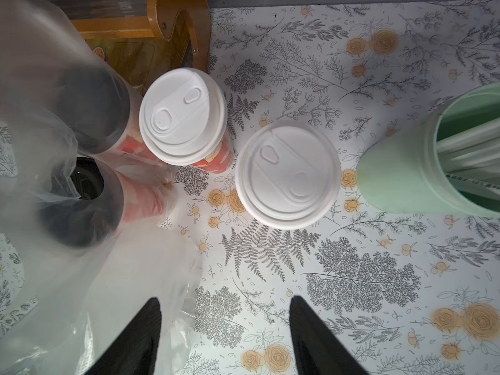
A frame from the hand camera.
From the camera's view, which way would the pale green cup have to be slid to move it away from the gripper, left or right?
Right
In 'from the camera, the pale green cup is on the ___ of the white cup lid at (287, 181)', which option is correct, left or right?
Right
